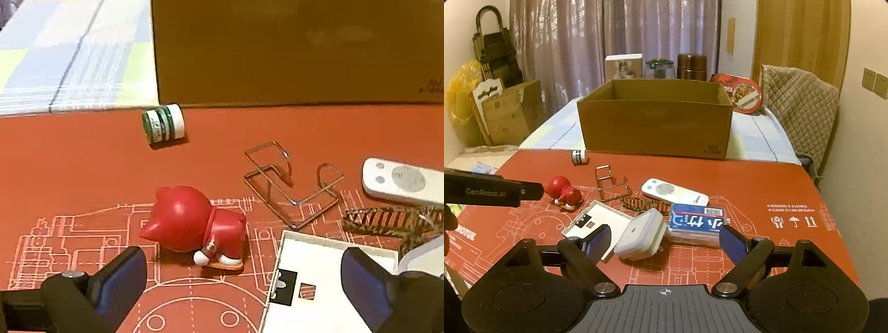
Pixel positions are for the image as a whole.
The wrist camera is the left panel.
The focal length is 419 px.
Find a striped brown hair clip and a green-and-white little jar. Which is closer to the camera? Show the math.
Striped brown hair clip: at (391, 219), depth ≈ 31.8 cm
Green-and-white little jar: at (162, 125), depth ≈ 36.0 cm
Comparison: 31.8 < 36.0
Answer: striped brown hair clip
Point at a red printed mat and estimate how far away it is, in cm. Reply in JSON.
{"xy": [32, 189], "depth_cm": 32.3}
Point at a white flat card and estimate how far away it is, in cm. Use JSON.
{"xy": [323, 301], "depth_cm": 26.4}
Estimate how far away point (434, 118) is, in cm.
43.0
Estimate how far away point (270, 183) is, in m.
0.347
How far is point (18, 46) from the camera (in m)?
0.499
